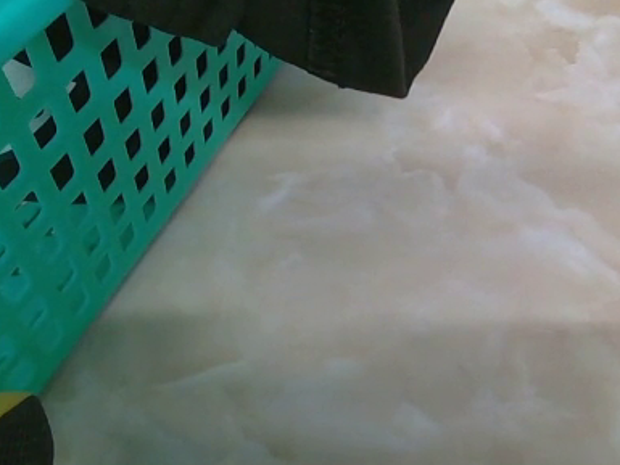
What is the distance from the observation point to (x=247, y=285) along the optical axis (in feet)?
0.601

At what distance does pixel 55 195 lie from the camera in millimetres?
139

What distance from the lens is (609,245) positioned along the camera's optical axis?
17.4 centimetres

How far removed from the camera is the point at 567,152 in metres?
0.197

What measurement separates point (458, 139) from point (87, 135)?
118 millimetres

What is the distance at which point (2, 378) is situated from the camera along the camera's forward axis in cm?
14.7

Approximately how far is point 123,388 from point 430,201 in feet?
0.332

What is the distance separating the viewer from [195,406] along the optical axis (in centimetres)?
16.3

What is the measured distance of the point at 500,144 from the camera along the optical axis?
0.202 metres

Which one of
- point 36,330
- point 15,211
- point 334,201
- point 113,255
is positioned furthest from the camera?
point 334,201

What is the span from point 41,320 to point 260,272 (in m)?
0.059

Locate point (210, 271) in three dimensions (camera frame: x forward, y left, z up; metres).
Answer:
(0.188, 0.029, -0.011)

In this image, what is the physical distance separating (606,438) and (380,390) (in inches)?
2.11

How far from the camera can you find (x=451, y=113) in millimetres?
214

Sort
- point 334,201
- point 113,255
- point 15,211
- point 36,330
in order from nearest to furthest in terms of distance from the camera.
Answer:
point 15,211
point 36,330
point 113,255
point 334,201

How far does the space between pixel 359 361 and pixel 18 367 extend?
0.081m

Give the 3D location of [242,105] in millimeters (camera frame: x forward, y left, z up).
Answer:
(214, 22, 43)

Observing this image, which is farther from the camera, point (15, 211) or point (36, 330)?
point (36, 330)

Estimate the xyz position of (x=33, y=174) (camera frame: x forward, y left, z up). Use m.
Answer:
(0.129, 0.055, 0.012)

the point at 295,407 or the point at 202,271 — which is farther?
the point at 202,271

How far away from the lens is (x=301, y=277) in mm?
182

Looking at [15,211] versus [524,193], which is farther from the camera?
[524,193]

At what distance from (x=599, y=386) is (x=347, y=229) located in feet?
0.265
